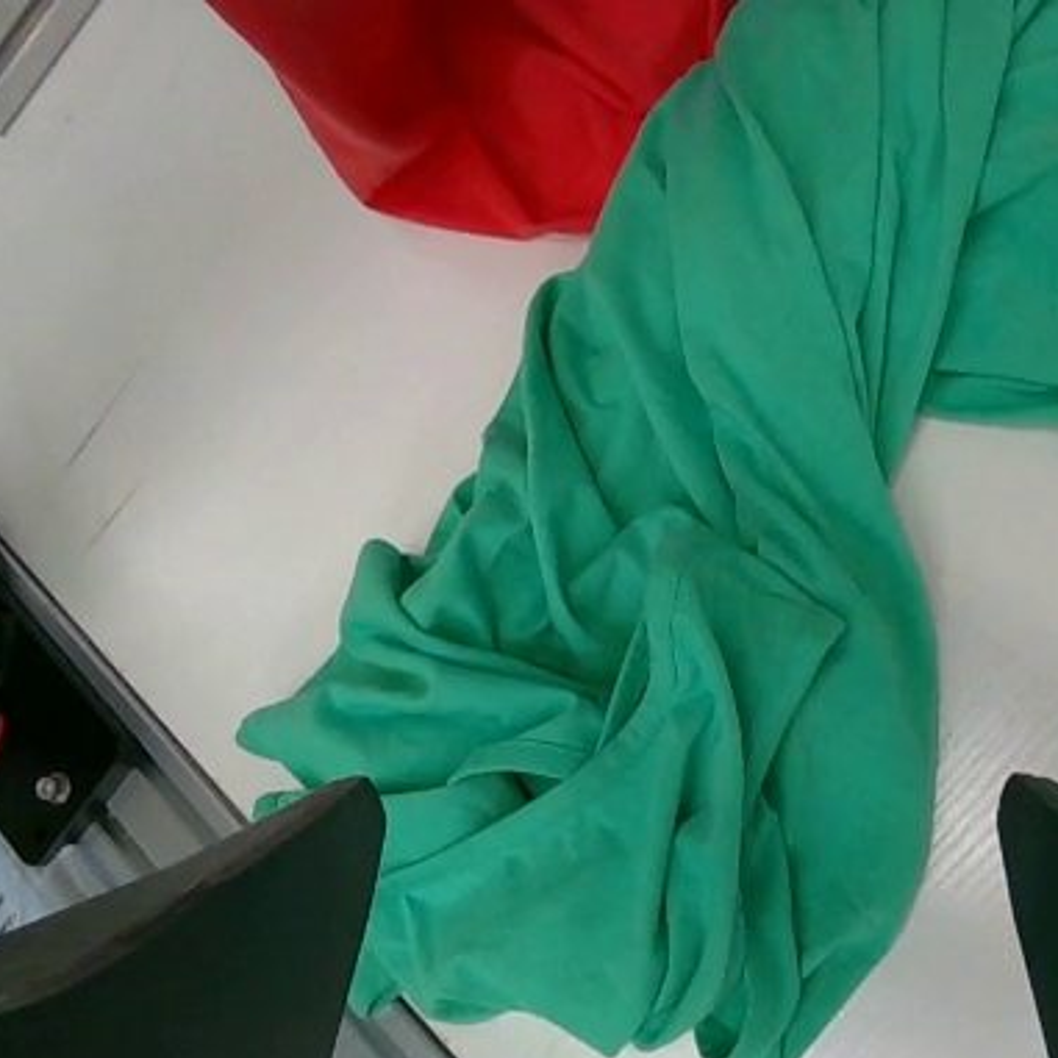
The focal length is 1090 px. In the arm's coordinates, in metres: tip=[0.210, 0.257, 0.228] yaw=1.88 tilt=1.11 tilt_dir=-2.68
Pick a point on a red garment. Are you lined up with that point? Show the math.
Red garment: pixel (465, 112)
Going straight down, the gripper lands at: (888, 860)
Offset right in the picture ≈ -0.154 m
Offset up in the picture ≈ 0.297 m
Picture right, in the arm's axes = (cos(yaw), sin(yaw)) = (cos(1.88), sin(1.88)) = (-0.304, 0.953)
Picture up, in the arm's axes = (-sin(yaw), cos(yaw)) = (-0.953, -0.304)
Move = offset right × picture right + offset up × picture up = -0.154 × (-0.304, 0.953) + 0.297 × (-0.953, -0.304) = (-0.236, -0.237) m
Target = tip + move = (0.210, 0.257) + (-0.236, -0.237) = (-0.026, 0.020) m
Length of the move = √((-0.236)² + (-0.237)²) = 0.334 m
Lined up (within 0.02 m)? 0.334 ≥ 0.02, so no
